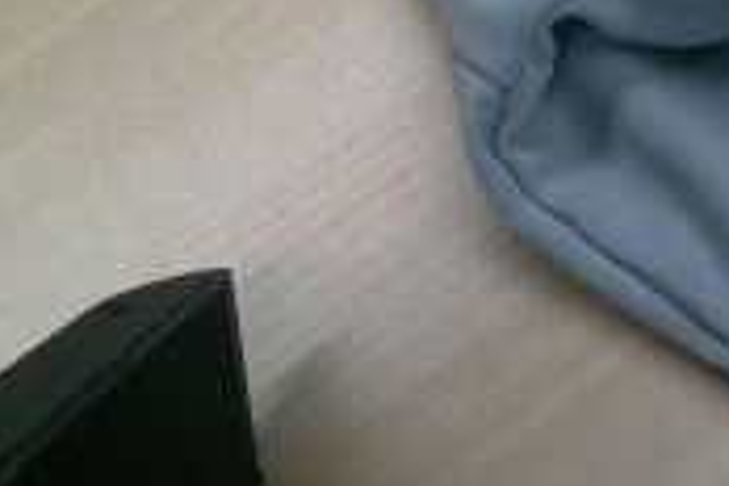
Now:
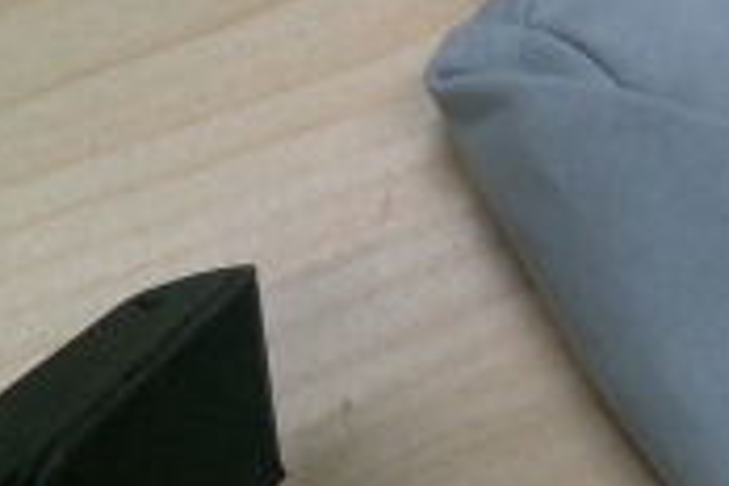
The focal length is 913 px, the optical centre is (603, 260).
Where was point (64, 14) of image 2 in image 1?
out of view
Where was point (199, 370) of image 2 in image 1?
on the gripper
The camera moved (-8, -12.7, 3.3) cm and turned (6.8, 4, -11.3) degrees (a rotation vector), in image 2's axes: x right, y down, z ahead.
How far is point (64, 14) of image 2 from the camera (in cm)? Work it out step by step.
In image 1: out of view, so can't triangulate
Depth ≈ 12.7 cm
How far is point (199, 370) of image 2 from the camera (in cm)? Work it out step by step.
In image 1: it moves with the camera, so can't triangulate
Depth ≈ 7.5 cm
